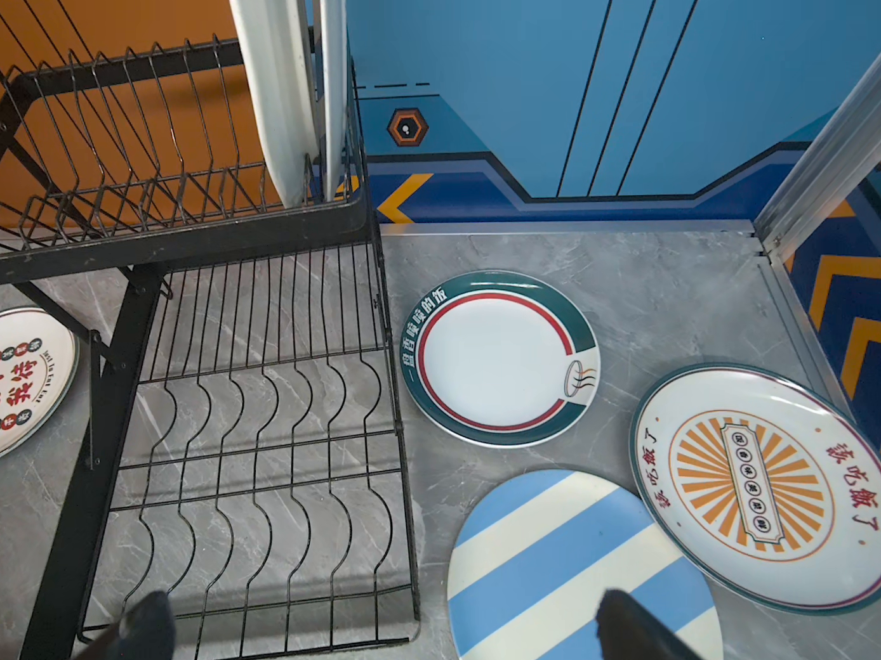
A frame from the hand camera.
If you push the sunburst plate at (766, 487) toward the centre of the photo, on which side of it are you, left or right?
right
Moving the sunburst plate at (766, 487) which way, left or right, would make it more off-centre in the picture?
right
